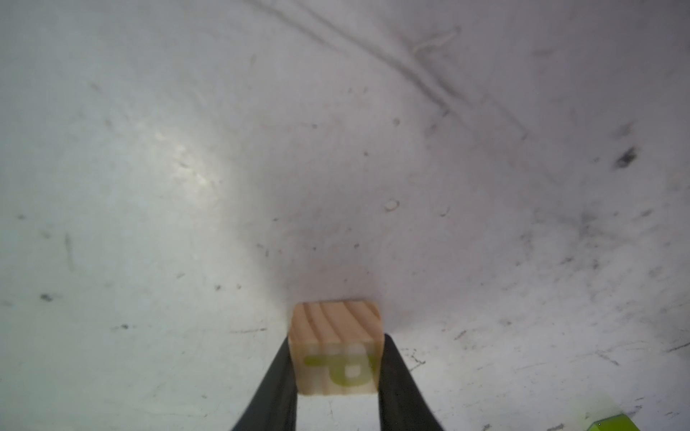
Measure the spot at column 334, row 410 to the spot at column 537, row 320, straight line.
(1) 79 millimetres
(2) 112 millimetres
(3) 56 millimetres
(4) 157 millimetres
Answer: 2
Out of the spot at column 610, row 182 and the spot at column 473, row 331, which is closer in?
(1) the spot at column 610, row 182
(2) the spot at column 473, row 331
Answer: 1
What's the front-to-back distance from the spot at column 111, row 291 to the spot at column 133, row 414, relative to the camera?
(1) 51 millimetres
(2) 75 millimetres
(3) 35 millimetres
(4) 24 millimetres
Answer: 3
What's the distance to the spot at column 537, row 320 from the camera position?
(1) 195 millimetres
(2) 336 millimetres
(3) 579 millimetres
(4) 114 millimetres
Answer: 4
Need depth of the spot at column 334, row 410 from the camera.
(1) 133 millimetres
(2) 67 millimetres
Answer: 1
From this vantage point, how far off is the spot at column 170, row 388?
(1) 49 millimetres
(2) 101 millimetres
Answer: 2
